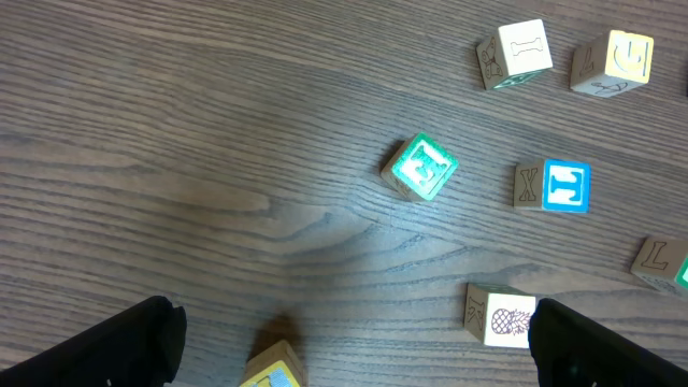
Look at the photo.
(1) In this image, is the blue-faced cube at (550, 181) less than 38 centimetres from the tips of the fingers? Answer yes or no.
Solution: yes
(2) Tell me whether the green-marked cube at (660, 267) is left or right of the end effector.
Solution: Should be right.
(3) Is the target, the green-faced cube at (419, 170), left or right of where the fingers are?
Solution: Pretty sure it's right.
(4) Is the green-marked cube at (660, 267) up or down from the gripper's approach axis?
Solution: It's down.
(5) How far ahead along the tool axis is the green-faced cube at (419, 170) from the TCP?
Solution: Roughly 11.7 centimetres.
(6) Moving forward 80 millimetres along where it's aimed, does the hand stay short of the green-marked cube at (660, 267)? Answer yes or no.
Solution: yes
